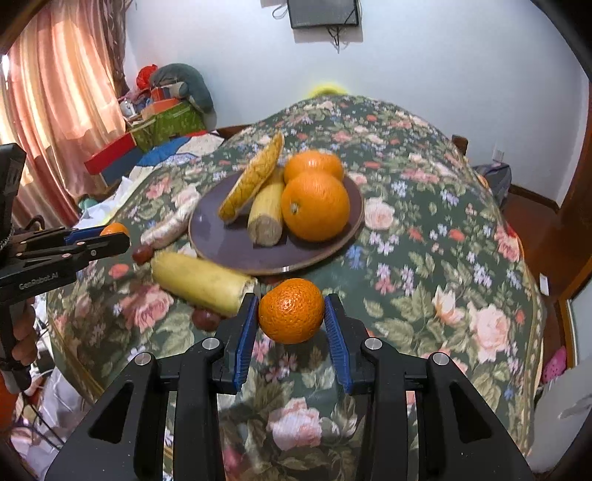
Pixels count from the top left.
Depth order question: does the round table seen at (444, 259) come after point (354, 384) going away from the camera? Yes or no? Yes.
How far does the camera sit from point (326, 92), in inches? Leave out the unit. 47.4
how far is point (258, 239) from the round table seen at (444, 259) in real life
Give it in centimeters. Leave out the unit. 18.6
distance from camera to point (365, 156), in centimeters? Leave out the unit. 34.8
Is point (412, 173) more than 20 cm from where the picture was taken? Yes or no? Yes.
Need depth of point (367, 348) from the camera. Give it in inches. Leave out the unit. 2.9
